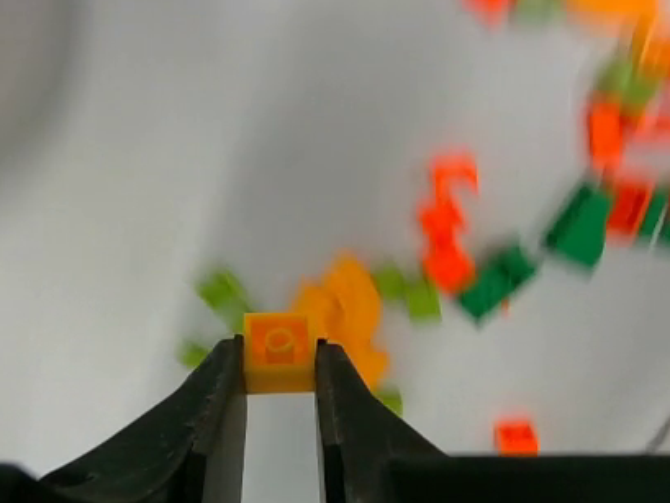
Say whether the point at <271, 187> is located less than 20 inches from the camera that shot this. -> Yes
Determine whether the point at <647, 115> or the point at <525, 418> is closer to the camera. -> The point at <647, 115>
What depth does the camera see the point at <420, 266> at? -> 10.4 inches
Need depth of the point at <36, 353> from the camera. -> 11.2 inches
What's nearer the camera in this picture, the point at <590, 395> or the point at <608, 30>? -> The point at <608, 30>
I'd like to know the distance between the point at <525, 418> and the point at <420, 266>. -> 3.7 inches
